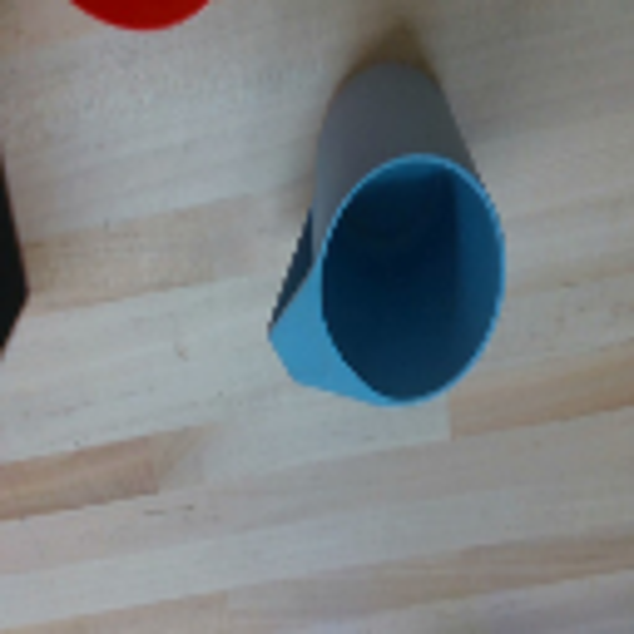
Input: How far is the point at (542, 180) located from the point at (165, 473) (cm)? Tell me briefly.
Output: Close to 26.7 cm.
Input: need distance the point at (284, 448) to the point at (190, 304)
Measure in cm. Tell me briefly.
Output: Roughly 9.5 cm.
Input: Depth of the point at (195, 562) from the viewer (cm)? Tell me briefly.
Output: 43.1 cm, roughly.
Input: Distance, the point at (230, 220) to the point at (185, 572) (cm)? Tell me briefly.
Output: Around 20.4 cm.
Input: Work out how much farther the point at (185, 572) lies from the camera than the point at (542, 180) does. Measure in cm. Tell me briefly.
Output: Approximately 10.1 cm.
